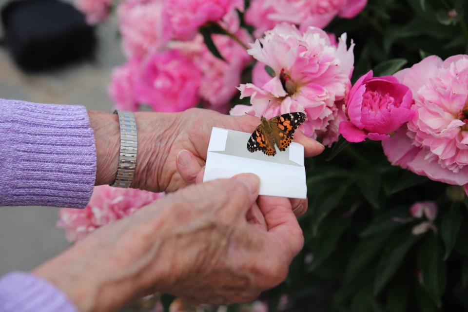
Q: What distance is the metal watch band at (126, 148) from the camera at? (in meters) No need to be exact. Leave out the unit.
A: 0.66
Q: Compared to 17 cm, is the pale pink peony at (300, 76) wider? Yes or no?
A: No
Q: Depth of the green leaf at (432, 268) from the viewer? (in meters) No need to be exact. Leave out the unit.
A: 0.65
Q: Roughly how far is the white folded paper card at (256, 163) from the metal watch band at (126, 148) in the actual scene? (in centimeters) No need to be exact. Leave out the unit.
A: 13
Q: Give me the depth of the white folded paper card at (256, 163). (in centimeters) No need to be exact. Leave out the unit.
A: 60
